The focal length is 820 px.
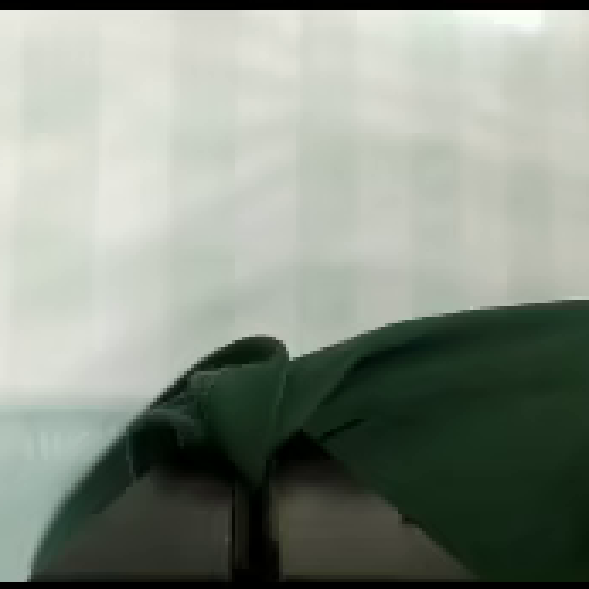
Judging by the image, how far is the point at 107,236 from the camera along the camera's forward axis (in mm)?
406

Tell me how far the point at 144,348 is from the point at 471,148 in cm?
24.8

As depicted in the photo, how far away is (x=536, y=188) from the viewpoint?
0.542 metres

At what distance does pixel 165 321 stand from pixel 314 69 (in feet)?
0.567

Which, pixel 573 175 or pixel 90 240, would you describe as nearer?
pixel 90 240

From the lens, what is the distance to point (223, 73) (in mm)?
446

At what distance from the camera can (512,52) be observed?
1.786 ft

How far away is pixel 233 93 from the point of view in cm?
44.8

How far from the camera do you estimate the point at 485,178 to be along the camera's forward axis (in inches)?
20.57

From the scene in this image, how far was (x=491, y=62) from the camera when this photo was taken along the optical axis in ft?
1.757

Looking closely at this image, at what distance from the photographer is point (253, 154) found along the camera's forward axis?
44.9cm

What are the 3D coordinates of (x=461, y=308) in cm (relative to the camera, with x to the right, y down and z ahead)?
(10.1, 0.8, 50.1)

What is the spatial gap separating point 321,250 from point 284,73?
4.02 inches

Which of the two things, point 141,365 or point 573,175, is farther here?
point 573,175

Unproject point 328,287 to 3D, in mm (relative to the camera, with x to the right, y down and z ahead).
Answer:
(19, -4, 461)

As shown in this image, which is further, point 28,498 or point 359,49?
point 359,49

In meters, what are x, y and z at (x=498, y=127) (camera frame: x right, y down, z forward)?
(0.131, -0.107, 0.533)

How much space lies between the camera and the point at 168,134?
0.428m

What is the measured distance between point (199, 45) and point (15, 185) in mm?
127

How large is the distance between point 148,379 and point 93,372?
0.028 m

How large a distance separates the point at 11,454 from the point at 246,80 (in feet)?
0.764
